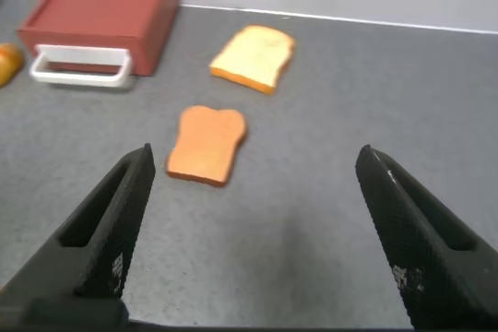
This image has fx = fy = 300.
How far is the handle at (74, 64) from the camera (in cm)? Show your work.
Real size ≈ 15.5 cm
Opposite edges: (33, 62), (130, 68)
Size in the image = √((130 - 33)² + (68 - 62)²) = 97 px
Depth = focal length · real size / size in the image = 300 · 15.5 / 97 = 47.9 cm
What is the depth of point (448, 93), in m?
0.46
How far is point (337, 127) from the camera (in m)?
0.43
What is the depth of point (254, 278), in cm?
33.5
